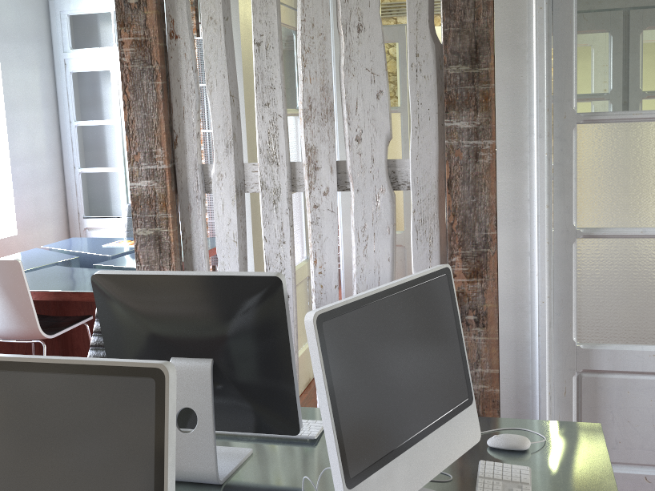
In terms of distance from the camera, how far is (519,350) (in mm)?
2607

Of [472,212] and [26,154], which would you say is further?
[26,154]

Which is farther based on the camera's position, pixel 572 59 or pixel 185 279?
pixel 572 59

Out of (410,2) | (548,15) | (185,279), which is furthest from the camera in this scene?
(410,2)

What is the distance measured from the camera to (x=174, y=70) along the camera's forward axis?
110 inches

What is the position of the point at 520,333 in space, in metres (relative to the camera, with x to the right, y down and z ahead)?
(0.71, 0.32, 2.59)

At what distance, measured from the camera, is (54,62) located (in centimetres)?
652

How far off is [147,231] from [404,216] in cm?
249

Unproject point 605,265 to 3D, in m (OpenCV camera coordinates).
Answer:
(1.01, 0.07, 2.53)

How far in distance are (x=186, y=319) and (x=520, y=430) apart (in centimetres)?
91

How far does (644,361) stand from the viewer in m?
2.54

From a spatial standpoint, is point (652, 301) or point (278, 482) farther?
point (652, 301)

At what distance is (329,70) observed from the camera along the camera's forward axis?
8.67ft

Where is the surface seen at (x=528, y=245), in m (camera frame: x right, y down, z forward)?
(0.73, 0.00, 2.53)

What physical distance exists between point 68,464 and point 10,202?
5524 millimetres

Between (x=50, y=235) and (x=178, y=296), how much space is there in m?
5.31

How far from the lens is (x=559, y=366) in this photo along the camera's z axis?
262cm

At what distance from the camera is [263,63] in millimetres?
2705

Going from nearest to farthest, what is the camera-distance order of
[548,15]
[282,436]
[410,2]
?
1. [282,436]
2. [548,15]
3. [410,2]

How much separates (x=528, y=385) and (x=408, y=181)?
2.87 feet

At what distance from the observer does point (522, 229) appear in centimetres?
252

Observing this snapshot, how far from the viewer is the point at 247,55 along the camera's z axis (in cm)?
306

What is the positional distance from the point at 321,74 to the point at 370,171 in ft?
1.35
